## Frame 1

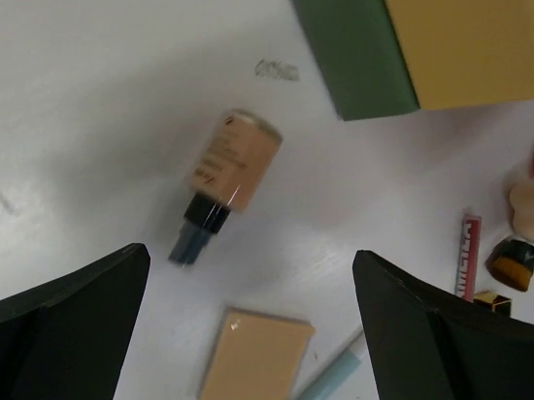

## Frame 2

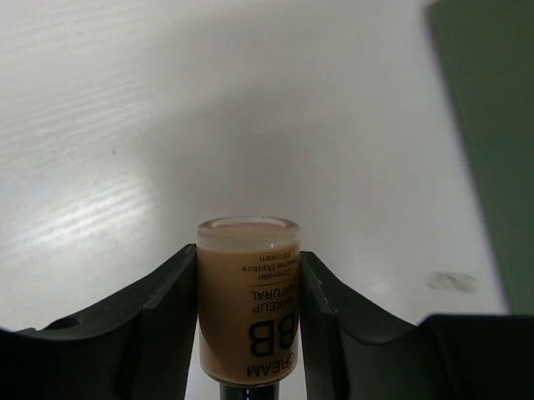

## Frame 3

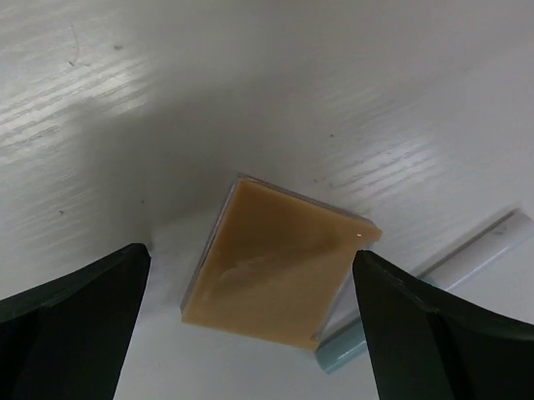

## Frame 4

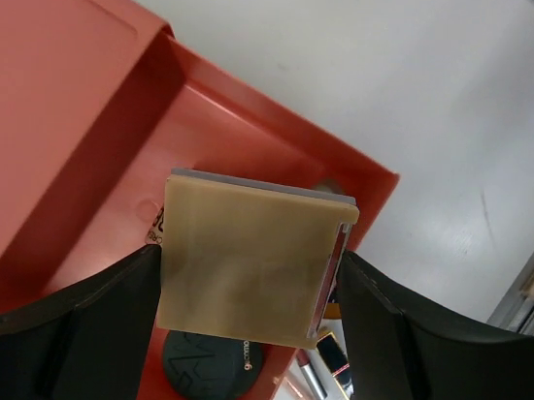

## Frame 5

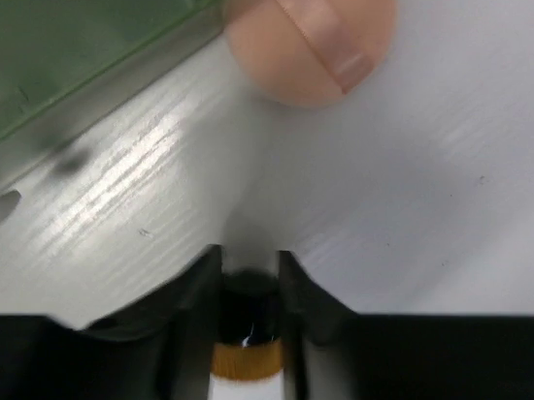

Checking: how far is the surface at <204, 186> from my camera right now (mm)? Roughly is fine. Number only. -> 150
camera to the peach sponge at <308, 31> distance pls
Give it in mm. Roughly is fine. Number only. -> 129
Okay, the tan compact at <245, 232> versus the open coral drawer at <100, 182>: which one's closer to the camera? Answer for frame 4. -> tan compact
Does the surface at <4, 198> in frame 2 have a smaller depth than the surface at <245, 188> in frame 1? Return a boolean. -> true
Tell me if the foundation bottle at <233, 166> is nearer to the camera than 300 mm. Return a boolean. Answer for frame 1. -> true
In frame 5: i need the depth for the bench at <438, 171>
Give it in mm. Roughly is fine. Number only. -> 156
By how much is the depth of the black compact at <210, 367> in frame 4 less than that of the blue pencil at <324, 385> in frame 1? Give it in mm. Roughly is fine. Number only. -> 50
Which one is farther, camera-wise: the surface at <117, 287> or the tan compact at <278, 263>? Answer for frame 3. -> tan compact at <278, 263>
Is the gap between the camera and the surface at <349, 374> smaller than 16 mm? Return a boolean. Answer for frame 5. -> false
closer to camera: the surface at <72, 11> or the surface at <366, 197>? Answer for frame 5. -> surface at <72, 11>
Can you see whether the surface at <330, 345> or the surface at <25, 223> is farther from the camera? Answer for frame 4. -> surface at <330, 345>
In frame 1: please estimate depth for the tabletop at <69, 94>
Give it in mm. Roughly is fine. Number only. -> 202
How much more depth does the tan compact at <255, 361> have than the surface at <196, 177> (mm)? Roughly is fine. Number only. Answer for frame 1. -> 40
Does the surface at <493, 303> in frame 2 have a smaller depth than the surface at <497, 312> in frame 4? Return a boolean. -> true
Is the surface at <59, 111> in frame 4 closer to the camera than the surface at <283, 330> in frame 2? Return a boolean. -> false
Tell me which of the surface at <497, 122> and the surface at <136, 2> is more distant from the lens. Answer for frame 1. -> surface at <497, 122>
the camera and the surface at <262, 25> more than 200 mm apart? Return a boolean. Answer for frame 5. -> false
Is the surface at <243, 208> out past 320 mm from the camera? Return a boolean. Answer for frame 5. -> false
